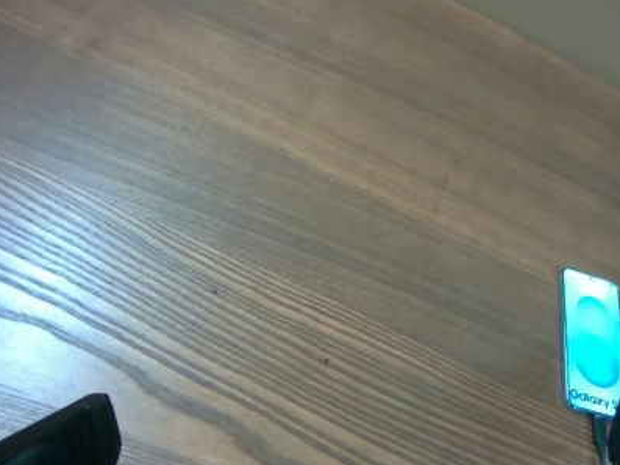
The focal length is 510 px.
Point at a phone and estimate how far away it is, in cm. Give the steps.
Pixel: (597, 375)
Edge pixels: (592, 277), (598, 414)
Size in pixels = sqrt((598 - 592)^2 + (414 - 277)^2) = 137 px
Actual size: about 13.9 cm
Depth = focal length * actual size / size in pixels = 510 * 13.9 / 137 = 51.7 cm
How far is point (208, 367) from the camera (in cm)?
37.1
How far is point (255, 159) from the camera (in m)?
0.469
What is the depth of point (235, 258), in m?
0.416
